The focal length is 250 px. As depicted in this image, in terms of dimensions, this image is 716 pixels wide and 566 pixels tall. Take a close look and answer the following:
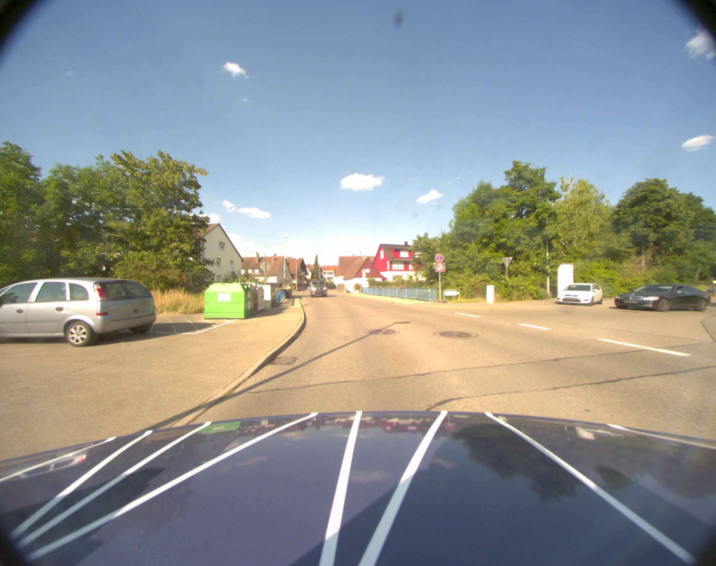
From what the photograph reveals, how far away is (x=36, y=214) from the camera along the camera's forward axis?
16824 mm

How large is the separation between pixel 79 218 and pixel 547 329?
101 feet

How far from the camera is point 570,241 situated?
102 feet

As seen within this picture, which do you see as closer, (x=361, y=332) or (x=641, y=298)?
(x=361, y=332)

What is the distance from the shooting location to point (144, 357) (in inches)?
221

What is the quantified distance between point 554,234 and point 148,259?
30.3 meters

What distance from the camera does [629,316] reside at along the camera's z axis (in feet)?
38.5

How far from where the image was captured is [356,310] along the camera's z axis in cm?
1473

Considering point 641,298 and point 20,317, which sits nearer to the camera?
point 20,317

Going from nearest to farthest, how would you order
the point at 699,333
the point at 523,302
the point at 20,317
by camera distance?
the point at 20,317, the point at 699,333, the point at 523,302

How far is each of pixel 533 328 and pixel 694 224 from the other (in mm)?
70345

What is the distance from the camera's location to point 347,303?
19.3m

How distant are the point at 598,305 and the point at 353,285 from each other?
37266 millimetres

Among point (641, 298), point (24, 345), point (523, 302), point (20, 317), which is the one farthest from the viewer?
point (523, 302)

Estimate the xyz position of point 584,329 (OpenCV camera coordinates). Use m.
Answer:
(7.39, 1.42, 8.25)

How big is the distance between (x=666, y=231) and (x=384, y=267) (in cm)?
4718

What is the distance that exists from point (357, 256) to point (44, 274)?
59535mm

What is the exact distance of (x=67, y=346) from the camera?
6.34m

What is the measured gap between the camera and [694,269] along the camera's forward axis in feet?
142

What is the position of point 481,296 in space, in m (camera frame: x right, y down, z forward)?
(8.71, 0.73, 17.99)

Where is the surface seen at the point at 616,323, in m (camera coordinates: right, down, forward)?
(9.82, 1.44, 9.60)

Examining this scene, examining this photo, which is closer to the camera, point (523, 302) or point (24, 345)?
point (24, 345)

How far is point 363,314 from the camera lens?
518 inches
